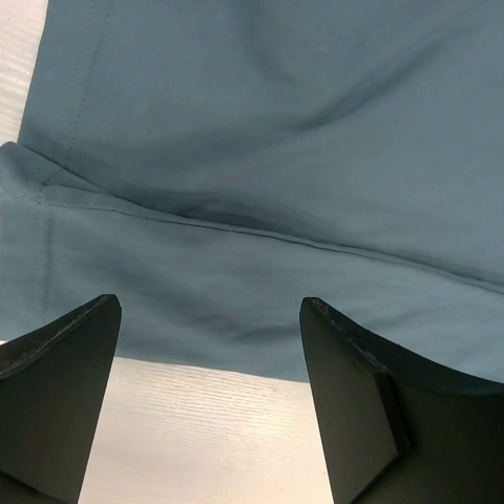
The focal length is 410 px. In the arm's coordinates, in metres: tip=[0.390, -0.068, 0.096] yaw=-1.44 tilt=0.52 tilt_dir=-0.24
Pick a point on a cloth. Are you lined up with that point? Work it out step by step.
Cloth: pixel (221, 162)
Where the gripper would land: (185, 236)
Error right in the picture ~ 0.018 m
Error up in the picture ~ 0.039 m
Picture right, in the arm's axes = (cos(yaw), sin(yaw)) = (cos(-1.44), sin(-1.44)) = (0.130, -0.991)
Picture up, in the arm's axes = (-sin(yaw), cos(yaw)) = (0.991, 0.130)
Move = error right * picture right + error up * picture up = 0.018 * (0.130, -0.991) + 0.039 * (0.991, 0.130) = (0.041, -0.013) m
New position = tip + move = (0.390, -0.068) + (0.041, -0.013) = (0.431, -0.081) m
Length of the move = sqrt(0.041**2 + (-0.013)**2) = 0.043 m
Lined up (within 0.02 m)? 0.043 >= 0.02, so no
